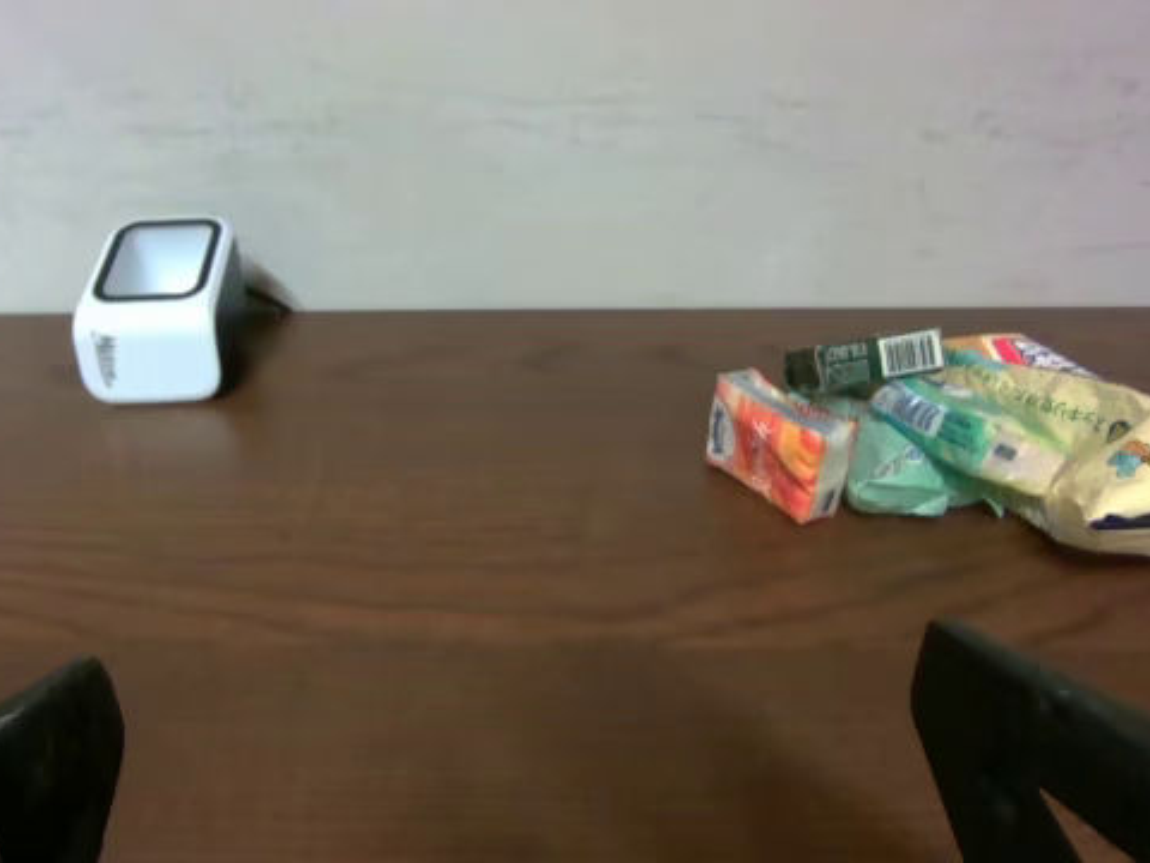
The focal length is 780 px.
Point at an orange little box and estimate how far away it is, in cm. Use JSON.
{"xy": [777, 442], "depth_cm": 36.8}
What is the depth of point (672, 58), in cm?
52.1
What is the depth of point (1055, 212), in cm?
56.3
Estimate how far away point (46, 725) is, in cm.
7.5
